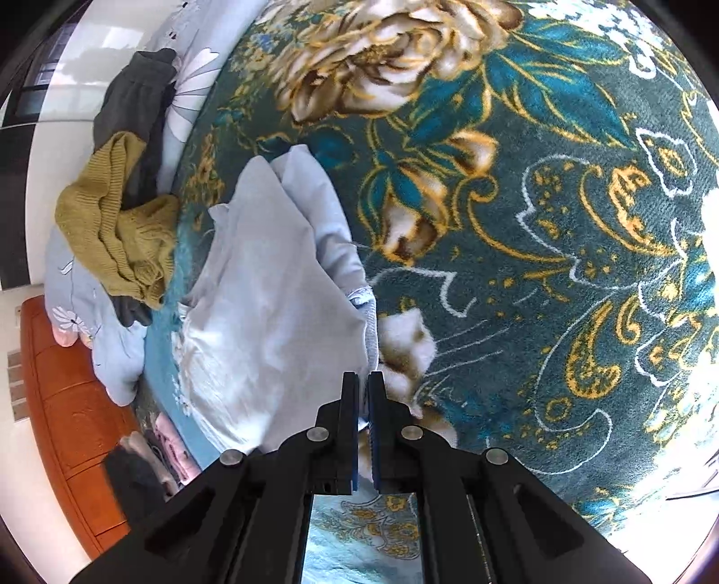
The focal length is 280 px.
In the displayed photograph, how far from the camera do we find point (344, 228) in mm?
167

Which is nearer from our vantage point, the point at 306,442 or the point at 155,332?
the point at 306,442

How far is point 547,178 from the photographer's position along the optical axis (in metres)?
0.102

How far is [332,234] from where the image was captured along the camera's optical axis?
16.7 centimetres

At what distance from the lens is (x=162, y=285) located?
35.9 centimetres

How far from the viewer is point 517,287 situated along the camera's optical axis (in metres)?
0.122

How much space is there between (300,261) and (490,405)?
0.146 m

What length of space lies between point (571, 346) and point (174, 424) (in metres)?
0.742

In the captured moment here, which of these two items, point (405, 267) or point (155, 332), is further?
point (155, 332)

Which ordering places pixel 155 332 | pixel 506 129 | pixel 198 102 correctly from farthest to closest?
pixel 155 332
pixel 198 102
pixel 506 129

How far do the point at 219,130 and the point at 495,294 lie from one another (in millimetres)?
315

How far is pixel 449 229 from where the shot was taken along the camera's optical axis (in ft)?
0.449

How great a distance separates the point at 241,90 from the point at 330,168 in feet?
0.591

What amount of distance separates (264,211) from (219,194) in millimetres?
102

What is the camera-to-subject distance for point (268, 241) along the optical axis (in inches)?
7.30

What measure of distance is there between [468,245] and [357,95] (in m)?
0.128

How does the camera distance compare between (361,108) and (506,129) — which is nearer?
(506,129)

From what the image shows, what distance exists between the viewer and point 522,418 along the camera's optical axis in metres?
0.129

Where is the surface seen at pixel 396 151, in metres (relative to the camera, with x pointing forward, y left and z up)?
(0.143, -0.023, 0.092)

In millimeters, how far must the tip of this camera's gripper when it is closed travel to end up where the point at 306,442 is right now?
61

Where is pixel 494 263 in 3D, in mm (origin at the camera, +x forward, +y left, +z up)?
(127, -70, 22)

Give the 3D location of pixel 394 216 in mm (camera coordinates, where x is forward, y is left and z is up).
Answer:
(152, -21, 52)

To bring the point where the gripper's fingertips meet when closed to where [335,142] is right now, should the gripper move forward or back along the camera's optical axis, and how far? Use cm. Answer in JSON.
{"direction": "forward", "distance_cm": 3.4}

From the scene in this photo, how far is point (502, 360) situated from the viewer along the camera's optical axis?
0.132m

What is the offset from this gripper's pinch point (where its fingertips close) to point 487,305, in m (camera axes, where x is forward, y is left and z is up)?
(0.003, -0.067, 0.037)

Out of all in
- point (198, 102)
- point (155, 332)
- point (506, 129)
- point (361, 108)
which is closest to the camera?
point (506, 129)

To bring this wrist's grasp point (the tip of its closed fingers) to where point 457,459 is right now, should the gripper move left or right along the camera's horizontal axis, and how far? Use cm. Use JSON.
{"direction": "right", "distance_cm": 2.6}
